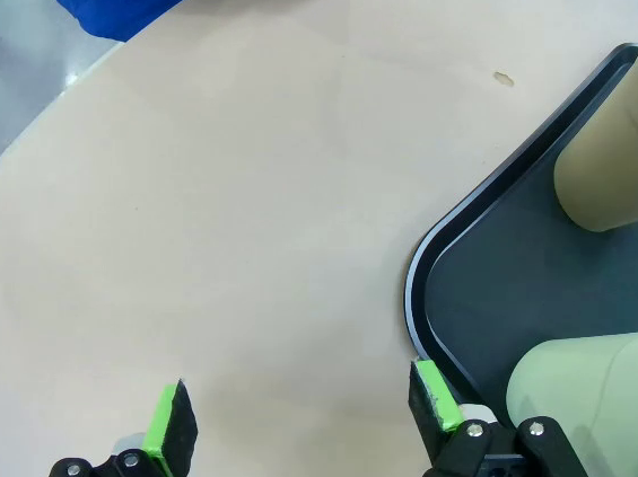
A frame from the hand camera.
Guess how far the surface at column 0, row 415 is from the lens. [inches] -> 9.9 inches
What's the depth to the surface at column 75, row 349 (inches)? -> 10.0 inches
What is the direct line distance between the surface at column 75, row 349 and the surface at column 0, row 415 (inches)? -> 4.7 inches
Which is nearer to us in this shot, the surface at column 26, row 109 or the surface at column 574, row 113? -> the surface at column 574, row 113
